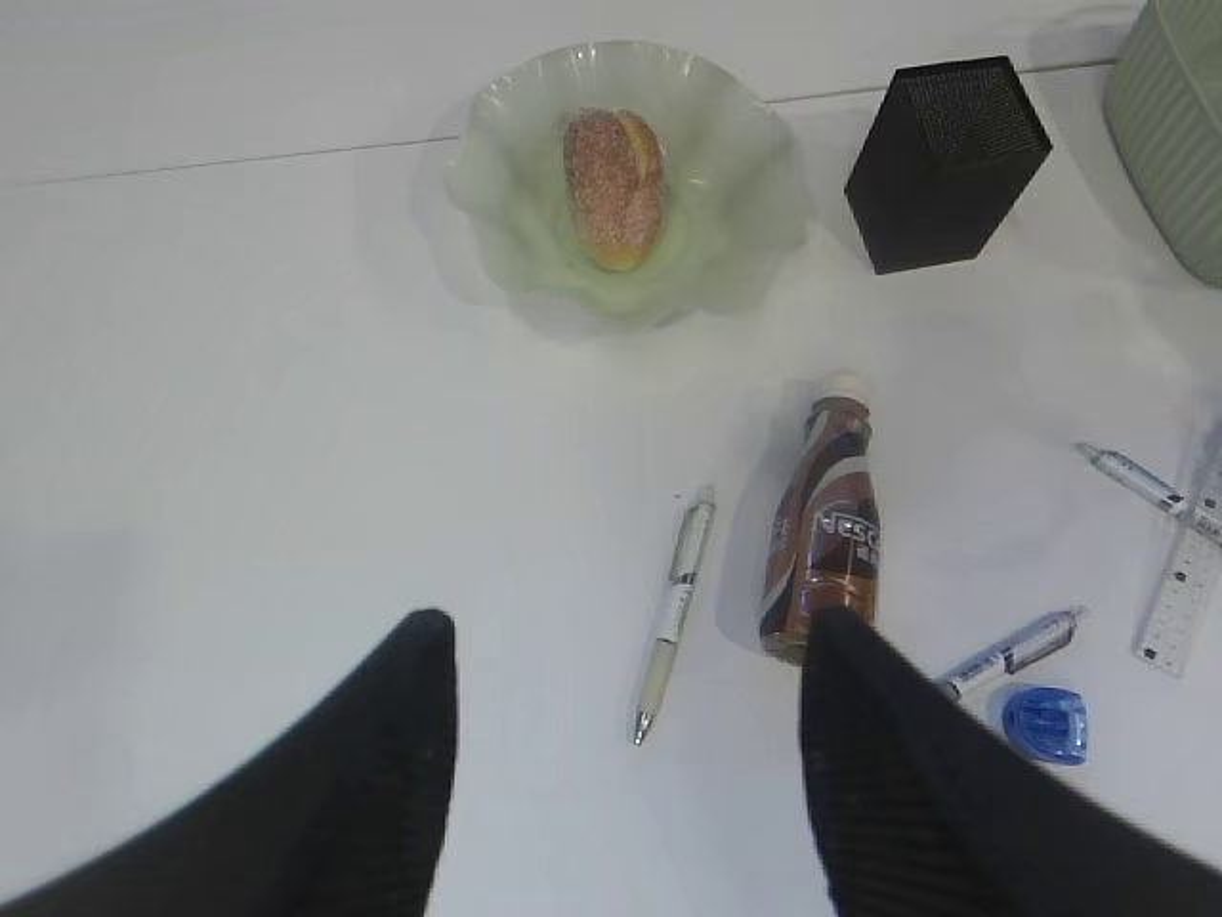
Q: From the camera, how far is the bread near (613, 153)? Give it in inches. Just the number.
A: 22.2
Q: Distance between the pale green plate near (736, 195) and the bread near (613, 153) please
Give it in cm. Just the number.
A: 9.5
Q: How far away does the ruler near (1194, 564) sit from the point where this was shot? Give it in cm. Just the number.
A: 54.4
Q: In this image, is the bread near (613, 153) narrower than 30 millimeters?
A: Nope.
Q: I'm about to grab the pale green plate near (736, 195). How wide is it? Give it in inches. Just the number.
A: 8.6
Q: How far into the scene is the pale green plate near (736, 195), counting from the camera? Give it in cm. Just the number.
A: 61.4
